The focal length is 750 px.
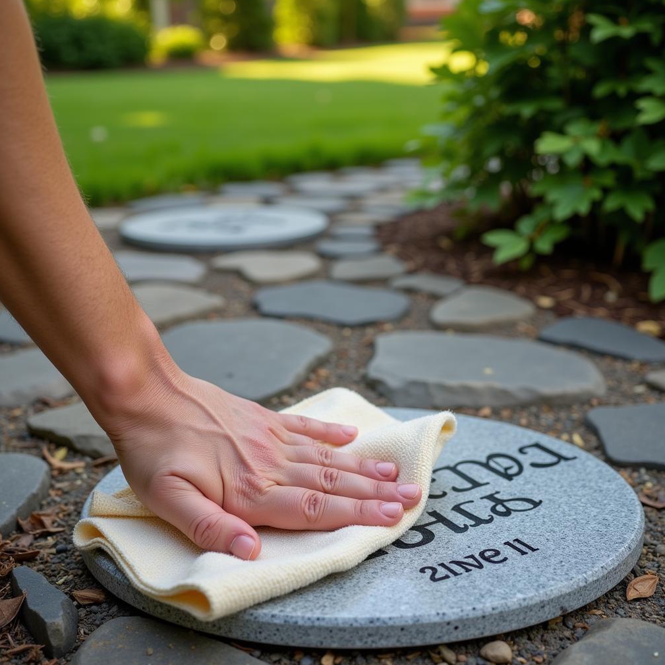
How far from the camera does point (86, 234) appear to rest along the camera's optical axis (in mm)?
1072

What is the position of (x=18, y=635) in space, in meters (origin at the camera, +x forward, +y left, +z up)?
(1.10, 0.46, -0.44)

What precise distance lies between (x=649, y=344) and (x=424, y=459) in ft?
4.19

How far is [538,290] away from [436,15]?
33.5 meters

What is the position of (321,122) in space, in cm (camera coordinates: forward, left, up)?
(700, 10, 195)

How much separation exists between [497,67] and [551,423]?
4.13 feet

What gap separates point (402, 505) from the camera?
3.96 feet

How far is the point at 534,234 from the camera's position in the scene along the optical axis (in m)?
2.66

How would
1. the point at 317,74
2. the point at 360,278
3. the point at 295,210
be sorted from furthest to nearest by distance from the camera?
the point at 317,74
the point at 295,210
the point at 360,278

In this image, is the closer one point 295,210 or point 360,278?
point 360,278

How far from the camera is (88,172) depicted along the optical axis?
4.50 metres

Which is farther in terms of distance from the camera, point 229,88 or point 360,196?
point 229,88

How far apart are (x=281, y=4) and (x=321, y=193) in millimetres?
20841

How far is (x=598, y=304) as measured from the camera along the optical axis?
2.58m

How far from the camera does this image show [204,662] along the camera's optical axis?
101 centimetres

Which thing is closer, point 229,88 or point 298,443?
point 298,443

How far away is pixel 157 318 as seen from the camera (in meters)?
2.46

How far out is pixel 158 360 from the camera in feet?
3.92

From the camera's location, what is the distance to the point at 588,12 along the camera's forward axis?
2.61 m

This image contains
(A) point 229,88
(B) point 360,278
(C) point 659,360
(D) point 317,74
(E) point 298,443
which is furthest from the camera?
(D) point 317,74

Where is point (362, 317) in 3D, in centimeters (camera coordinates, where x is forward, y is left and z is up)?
(249, -10, 5)

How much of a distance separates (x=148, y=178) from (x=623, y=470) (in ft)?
12.1

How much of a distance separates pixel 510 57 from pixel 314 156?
3.01 m
